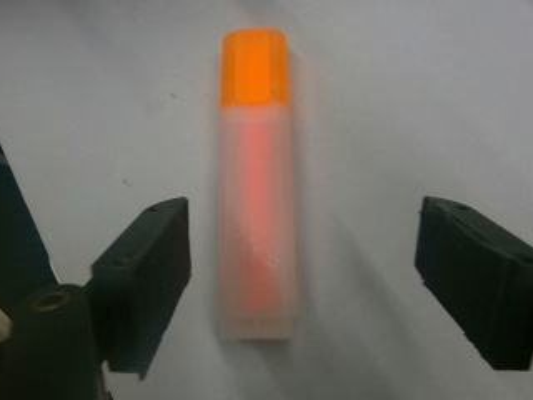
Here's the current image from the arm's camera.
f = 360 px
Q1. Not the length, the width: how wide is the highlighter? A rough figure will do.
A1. 3 cm

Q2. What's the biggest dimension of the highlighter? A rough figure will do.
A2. 12 cm

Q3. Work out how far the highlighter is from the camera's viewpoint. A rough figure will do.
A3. 13 cm

